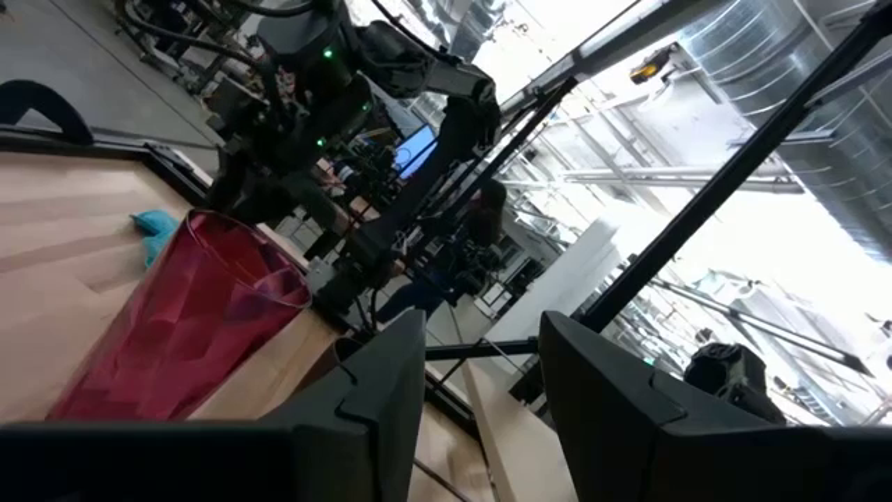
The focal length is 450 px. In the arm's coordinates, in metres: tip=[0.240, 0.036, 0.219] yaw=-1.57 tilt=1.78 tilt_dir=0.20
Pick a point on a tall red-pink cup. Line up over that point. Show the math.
Tall red-pink cup: at (183, 321)
Going straight down, the gripper lands: below the picture
Error right in the picture ≈ -0.097 m
Error up in the picture ≈ 0.134 m
Picture right, in the arm's axes = (cos(yaw), sin(yaw)) = (cos(-1.57), sin(-1.57)) = (0.001, -1.000)
Picture up, in the arm's axes = (-sin(yaw), cos(yaw)) = (1.000, 0.001)
Move = error right * picture right + error up * picture up = -0.097 * (0.001, -1.000) + 0.134 * (1.000, 0.001) = (0.134, 0.097) m
Goal = tip + move = (0.240, 0.036) + (0.134, 0.097) = (0.374, 0.133) m
Length of the move = sqrt(0.134^2 + 0.097^2) = 0.165 m
Lined up before the move (within 0.02 m)? 0.165 >= 0.02, so no
